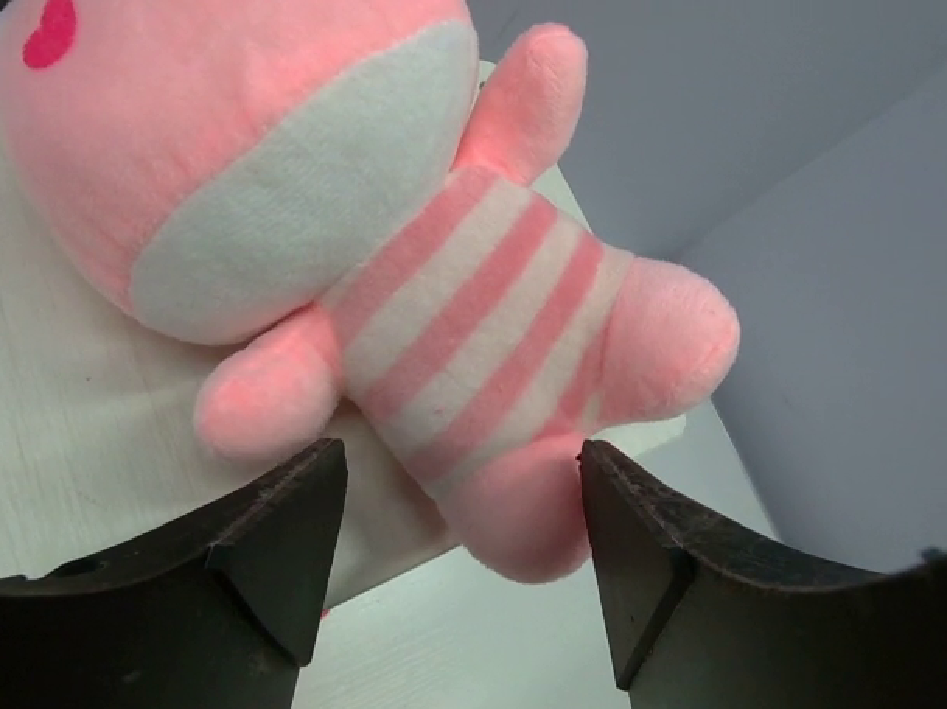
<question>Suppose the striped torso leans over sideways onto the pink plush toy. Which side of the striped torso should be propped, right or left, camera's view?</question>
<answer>left</answer>
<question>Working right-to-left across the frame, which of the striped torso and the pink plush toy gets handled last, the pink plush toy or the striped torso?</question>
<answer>the pink plush toy</answer>
